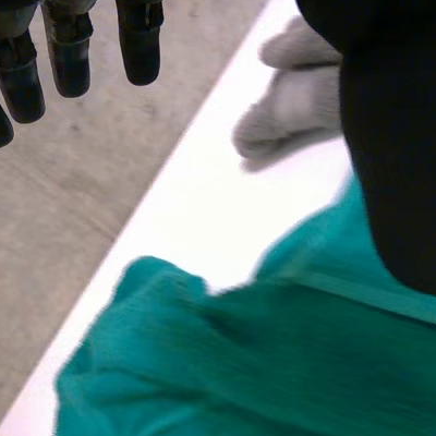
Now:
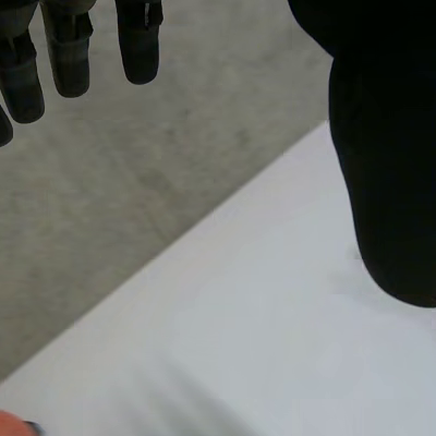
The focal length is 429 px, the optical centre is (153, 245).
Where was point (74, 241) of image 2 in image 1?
[15, 270]
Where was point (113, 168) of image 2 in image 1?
[29, 183]
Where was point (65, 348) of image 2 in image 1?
[41, 380]
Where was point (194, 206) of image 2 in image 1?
[127, 193]
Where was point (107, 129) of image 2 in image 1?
[7, 146]
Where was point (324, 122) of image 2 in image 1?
[227, 68]
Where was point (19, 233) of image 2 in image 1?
out of view
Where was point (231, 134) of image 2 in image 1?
[138, 110]
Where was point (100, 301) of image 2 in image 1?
[65, 320]
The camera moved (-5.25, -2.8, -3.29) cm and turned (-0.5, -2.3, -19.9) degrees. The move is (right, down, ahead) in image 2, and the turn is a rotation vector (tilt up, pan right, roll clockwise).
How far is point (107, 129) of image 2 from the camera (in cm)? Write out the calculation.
In image 1: (7, 146)
Lens distortion: small
Corrected for the turn = (7, 146) rotated by (0.5, 2.3, 19.9) degrees = (68, 103)
Disparity in x = 68 - 107 = -39 px
Pixels from centre = 68 - 153 = -85 px
Depth = (focal length * move right - pixels from centre * move ahead) / disparity = (429 * (-5.25) - (-85) * (-3.29)) / (-39) = (-2252.25 - 279.65) / (-39) = -2531.9 / (-39) = 64.9 cm
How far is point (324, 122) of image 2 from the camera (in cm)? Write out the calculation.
In image 1: (227, 68)
Lens distortion: small
Corrected for the turn = (227, 68) rotated by (0.5, 2.3, 19.9) degrees = (302, 101)
Disparity in x = 302 - 324 = -22 px
Pixels from centre = 302 - 153 = 149 px
Depth = (focal length * move right - pixels from centre * move ahead) / disparity = (429 * (-5.25) - 149 * (-3.29)) / (-22) = (-2252.25 - (-490.21)) / (-22) = -1762.04 / (-22) = 80.1 cm
